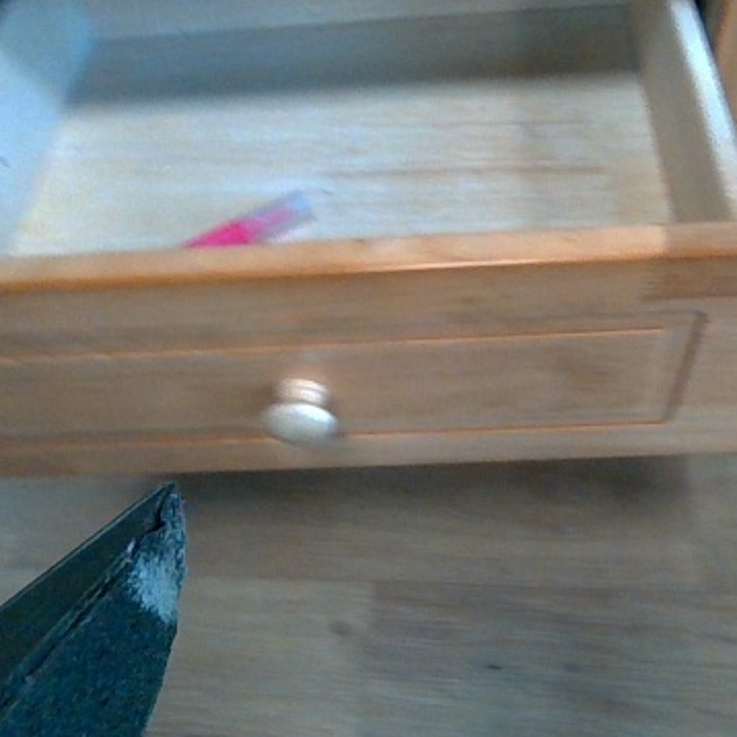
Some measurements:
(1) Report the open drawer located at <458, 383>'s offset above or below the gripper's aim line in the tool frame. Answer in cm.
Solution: down 10.4 cm
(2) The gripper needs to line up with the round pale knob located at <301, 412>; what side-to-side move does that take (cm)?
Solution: left 5.8 cm
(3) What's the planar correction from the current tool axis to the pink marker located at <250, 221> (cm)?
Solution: left 10.3 cm, then down 9.3 cm
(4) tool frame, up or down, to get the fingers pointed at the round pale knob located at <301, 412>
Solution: down
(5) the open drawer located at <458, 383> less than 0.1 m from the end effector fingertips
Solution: no
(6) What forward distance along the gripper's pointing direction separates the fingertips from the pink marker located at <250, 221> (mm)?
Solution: 305 mm
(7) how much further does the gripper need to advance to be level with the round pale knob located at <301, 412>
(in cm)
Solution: 16.4 cm
